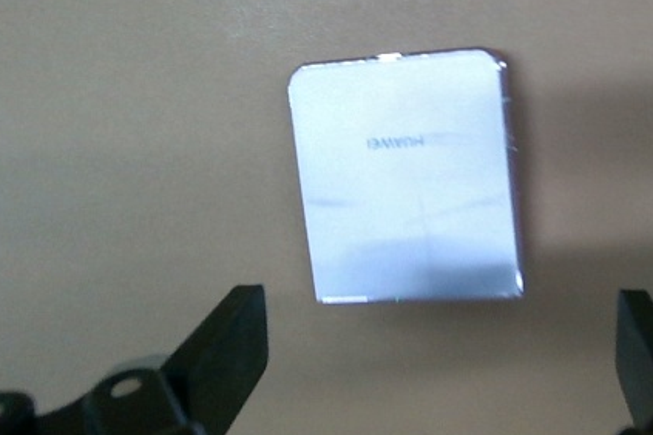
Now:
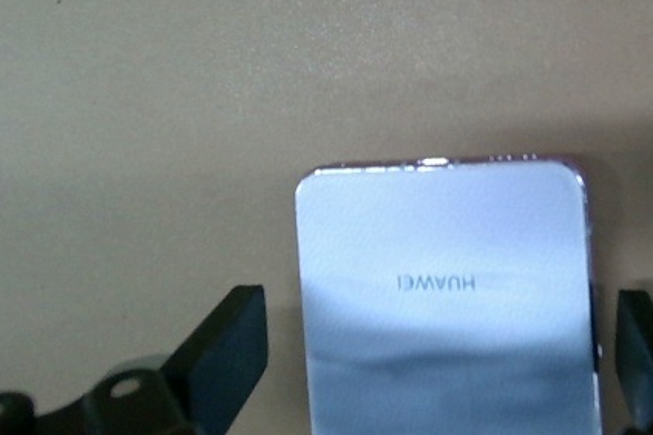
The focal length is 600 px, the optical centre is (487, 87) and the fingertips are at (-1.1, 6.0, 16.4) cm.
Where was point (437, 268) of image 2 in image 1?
[395, 132]
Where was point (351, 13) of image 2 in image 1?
out of view
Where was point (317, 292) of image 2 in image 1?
[309, 155]
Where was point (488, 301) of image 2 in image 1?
[433, 154]
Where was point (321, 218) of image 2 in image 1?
[309, 101]
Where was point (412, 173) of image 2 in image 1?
[375, 64]
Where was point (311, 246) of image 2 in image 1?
[302, 121]
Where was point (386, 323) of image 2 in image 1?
[360, 174]
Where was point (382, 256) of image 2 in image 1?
[355, 126]
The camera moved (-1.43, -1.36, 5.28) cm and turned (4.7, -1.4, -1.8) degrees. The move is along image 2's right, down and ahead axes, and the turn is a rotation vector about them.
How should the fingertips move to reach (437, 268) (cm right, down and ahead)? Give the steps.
In image 1: (395, 132)
Lens distortion: small
Without the rotation = (395, 132) rotated by (-4.7, 1.4, 1.8) degrees = (407, 179)
Disparity in y = 179 − 268 = -89 px
Pixels from centre = 179 − 87 = 92 px
Depth = (focal length × move down − pixels from centre × move ahead) ÷ disparity = (600 × (-1.36) − 92 × 5.28) ÷ (-89) = (-816 − 485.76) ÷ (-89) = -1301.76 ÷ (-89) = 14.6 cm
Right of the camera = (x − centre x) × depth ÷ focal length = (437 − 487) × 14.6 ÷ 600 = -1.2 cm
Down from the camera = (y − centre y) × depth ÷ focal length = (268 − 87) × 14.6 ÷ 600 = 4.4 cm
Offset = (right, down, depth) − fingertips = (-1.2, 4.4, 14.6) − (-1.1, 6.0, 16.4) = (-0.1, -1.6, -1.8) cm
Is that point where the fingertips would close? maybe
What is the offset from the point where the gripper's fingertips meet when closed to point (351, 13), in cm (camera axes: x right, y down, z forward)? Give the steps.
In image 1: out of view, so can't triangulate
Estimated depth ≈ 16.7 cm
Right of the camera = (x − centre x) × depth ÷ focal length = (351 − 487) × 16.7 ÷ 600 = -3.8 cm
Down from the camera = (y − centre y) × depth ÷ focal length = (13 − 87) × 16.7 ÷ 600 = -2.1 cm
Offset = (right, down, depth) − fingertips = (-3.8, -2.1, 16.7) − (-1.1, 6.0, 16.4) = (-2.7, -8.1, 0.3) cm
Is that point where the fingertips would close? no
